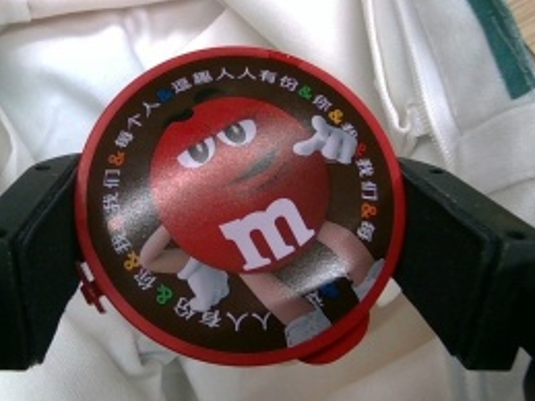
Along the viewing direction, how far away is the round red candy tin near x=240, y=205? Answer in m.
Close to 0.089m.

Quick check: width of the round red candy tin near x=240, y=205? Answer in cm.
About 6.6cm across.

